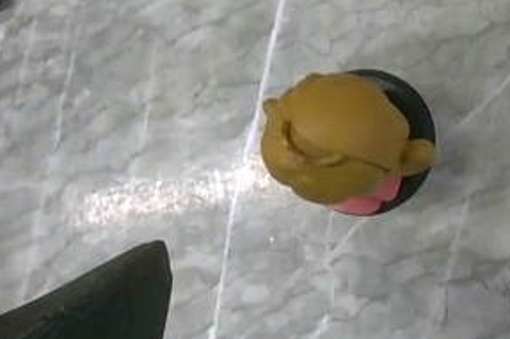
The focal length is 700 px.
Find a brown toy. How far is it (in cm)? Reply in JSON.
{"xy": [350, 135], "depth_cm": 17.0}
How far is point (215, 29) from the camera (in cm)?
24.0
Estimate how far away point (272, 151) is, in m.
0.17
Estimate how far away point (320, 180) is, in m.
0.17
